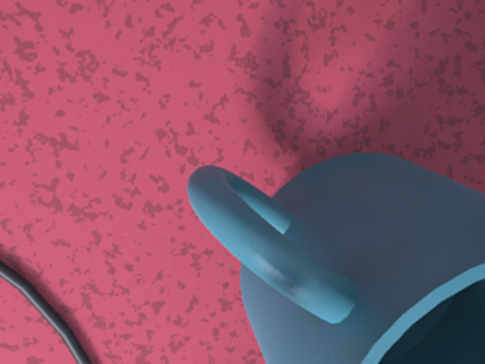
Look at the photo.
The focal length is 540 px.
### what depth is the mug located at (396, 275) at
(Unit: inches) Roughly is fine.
The mug located at (396, 275) sits 4 inches from the camera.

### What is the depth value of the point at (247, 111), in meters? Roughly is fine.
The depth of the point at (247, 111) is 0.17 meters.

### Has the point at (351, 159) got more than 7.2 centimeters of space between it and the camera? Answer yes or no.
Yes.

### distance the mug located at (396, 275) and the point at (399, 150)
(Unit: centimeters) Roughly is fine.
The 3D distance between the mug located at (396, 275) and the point at (399, 150) comes to 9 centimeters.

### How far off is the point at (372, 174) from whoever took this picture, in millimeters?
Relative to the camera, the point at (372, 174) sits at a depth of 159 millimeters.

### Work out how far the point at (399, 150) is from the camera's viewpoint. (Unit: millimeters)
Looking through the camera, the point at (399, 150) is about 188 millimeters away.

